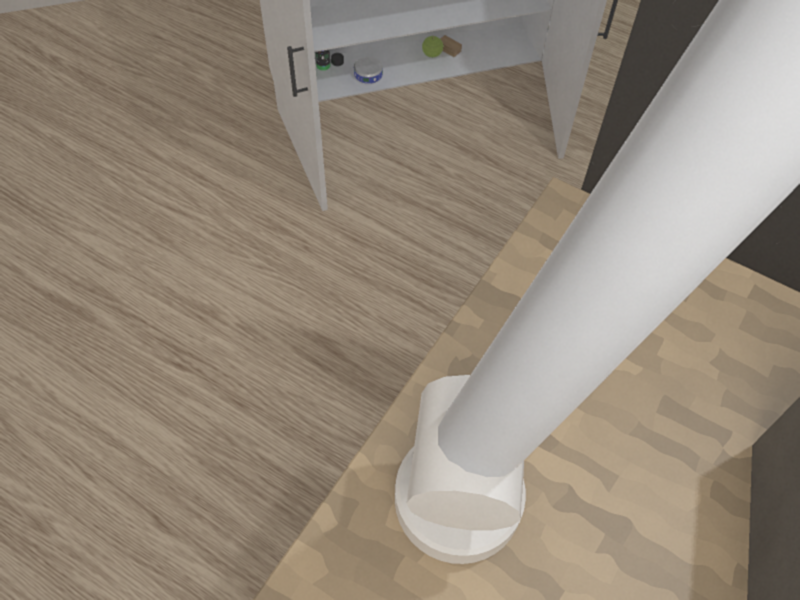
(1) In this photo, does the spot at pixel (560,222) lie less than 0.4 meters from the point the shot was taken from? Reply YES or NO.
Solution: NO.
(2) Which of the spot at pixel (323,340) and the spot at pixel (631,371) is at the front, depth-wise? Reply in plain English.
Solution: The closer one is the spot at pixel (631,371).
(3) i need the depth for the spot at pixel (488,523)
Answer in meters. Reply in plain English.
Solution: It's about 0.669 meters away.
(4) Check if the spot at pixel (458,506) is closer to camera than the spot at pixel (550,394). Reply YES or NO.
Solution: NO.
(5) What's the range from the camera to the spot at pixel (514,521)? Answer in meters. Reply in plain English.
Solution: It's about 0.656 meters away.
